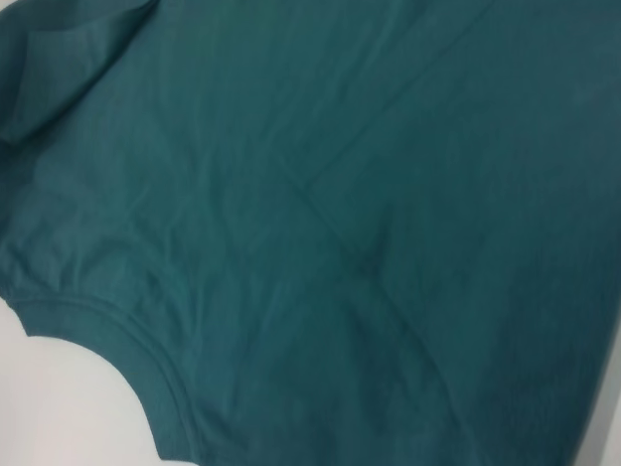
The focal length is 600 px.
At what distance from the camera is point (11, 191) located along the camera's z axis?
1.432ft

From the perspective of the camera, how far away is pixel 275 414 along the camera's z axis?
10.45 inches

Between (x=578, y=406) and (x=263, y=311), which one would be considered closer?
(x=578, y=406)

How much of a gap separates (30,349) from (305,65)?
0.812 ft

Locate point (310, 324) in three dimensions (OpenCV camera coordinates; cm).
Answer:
(0.0, 4.1, 26.8)

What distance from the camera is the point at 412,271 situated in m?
0.25

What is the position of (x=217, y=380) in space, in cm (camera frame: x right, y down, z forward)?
(-4.5, 7.1, 29.0)

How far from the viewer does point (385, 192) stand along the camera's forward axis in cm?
26.4

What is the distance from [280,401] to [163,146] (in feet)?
0.58

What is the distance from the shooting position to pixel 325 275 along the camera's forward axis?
0.886 ft

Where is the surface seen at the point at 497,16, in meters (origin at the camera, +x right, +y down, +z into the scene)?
(0.079, -0.092, 0.256)

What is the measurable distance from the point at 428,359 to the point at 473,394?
0.02 metres

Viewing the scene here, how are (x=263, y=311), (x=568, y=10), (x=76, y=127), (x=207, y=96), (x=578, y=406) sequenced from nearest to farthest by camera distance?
1. (x=578, y=406)
2. (x=568, y=10)
3. (x=263, y=311)
4. (x=207, y=96)
5. (x=76, y=127)

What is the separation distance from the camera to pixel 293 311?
275 mm

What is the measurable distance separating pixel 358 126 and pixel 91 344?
0.655 ft

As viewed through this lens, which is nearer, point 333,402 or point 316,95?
point 333,402

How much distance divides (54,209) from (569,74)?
32.4 cm

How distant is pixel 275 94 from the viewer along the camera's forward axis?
0.32 meters

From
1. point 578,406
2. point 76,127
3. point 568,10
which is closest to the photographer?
point 578,406

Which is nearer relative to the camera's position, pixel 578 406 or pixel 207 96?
pixel 578 406

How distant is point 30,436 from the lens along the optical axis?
14.29 inches

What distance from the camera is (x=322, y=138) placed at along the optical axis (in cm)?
29.4

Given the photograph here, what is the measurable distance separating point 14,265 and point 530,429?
1.129 feet
